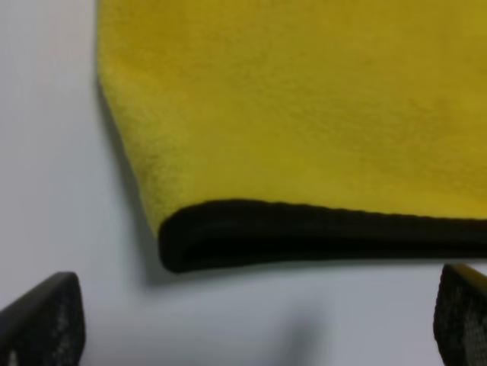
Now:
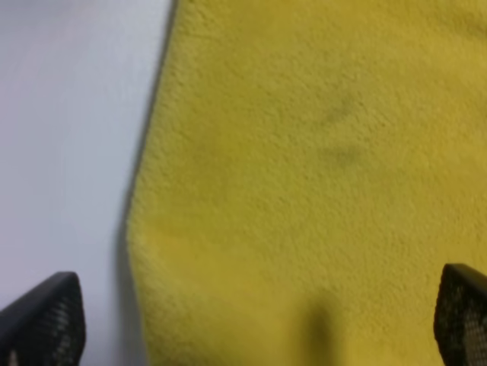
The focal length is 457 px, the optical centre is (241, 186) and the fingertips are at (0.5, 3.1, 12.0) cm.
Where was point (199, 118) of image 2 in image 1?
out of view
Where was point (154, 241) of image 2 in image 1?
[121, 71]
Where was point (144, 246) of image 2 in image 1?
[111, 75]
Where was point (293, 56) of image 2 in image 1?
out of view
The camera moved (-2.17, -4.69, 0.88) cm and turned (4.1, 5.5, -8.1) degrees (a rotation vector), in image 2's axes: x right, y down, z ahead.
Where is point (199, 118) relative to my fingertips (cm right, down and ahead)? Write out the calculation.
Same point in image 1: out of view, so can't triangulate
Estimated depth: about 13.8 cm
Right of the camera = (x - centre x) * depth / focal length = (199 - 241) * 13.8 / 457 = -1.3 cm
Down from the camera = (y - centre y) * depth / focal length = (118 - 186) * 13.8 / 457 = -2.1 cm
Offset = (right, down, depth) - fingertips = (-1.3, -2.1, 13.8) - (0.5, 3.1, 12.0) = (-1.8, -5.2, 1.8) cm
Is that point where the fingertips would close? no
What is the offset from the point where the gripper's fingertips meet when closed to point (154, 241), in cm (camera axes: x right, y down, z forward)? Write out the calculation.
Same point in image 1: (121, 71)
Lens distortion: small
Without the rotation = (121, 71) rotated by (-4.1, -5.5, 8.1) degrees = (91, 83)
Parallax in y = 83 - 241 = -158 px
Pixels from centre = 83 - 186 = -103 px
Depth = (focal length * move down - pixels from centre * move ahead) / parallax = (457 * (-4.69) - (-103) * 0.88) / (-158) = (-2143.33 - (-90.64)) / (-158) = -2052.69 / (-158) = 13.0 cm
Right of the camera = (x - centre x) * depth / focal length = (154 - 241) * 13.0 / 457 = -2.5 cm
Down from the camera = (y - centre y) * depth / focal length = (241 - 186) * 13.0 / 457 = 1.6 cm
Offset = (right, down, depth) - fingertips = (-2.5, 1.6, 13.0) - (0.5, 3.1, 12.0) = (-3.0, -1.5, 1.0) cm
Is that point where the fingertips would close? no
